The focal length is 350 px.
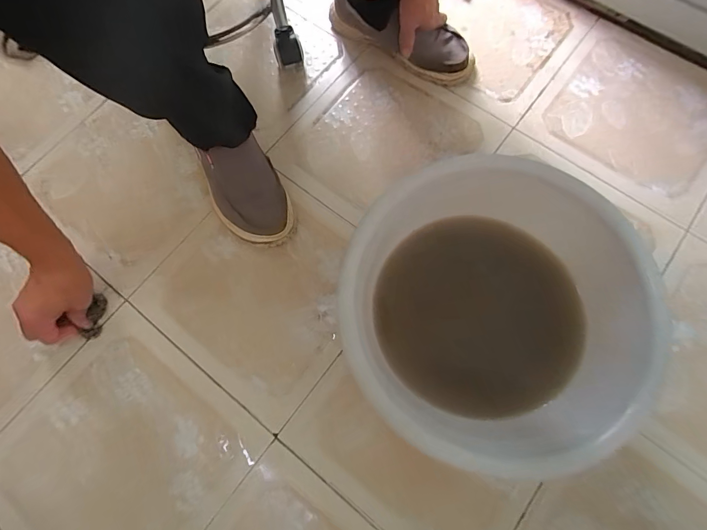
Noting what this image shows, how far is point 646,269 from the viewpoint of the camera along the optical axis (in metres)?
0.368

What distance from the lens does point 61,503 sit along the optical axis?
1.504 feet

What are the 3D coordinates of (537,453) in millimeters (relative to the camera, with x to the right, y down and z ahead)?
(181, 186, 348)

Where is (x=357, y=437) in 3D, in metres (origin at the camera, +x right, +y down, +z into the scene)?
(0.005, 0.225, 0.462)

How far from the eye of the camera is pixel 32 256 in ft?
1.385

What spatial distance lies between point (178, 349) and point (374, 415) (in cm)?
29.2

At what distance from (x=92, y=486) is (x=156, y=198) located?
16.41 inches

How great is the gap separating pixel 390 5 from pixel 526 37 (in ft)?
0.906

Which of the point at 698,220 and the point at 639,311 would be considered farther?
the point at 698,220

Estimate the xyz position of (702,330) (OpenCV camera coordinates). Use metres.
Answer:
(0.482, 0.090, 0.487)

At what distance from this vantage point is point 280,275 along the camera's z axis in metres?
0.536

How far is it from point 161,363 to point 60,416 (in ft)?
0.499

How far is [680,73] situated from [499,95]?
1.003ft

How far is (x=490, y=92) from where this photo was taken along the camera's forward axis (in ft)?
1.995

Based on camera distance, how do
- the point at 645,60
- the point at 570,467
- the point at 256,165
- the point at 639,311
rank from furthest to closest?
1. the point at 645,60
2. the point at 256,165
3. the point at 639,311
4. the point at 570,467

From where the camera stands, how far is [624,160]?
22.14 inches

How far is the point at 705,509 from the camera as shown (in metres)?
0.425

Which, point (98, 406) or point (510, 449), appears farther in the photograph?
point (98, 406)

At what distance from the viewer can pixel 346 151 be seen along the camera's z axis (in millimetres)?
595

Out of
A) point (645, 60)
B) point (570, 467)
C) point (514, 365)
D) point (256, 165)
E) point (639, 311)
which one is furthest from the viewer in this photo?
point (645, 60)

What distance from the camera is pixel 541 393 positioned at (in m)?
0.445

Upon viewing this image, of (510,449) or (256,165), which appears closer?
(510,449)

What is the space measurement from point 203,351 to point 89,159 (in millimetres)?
397
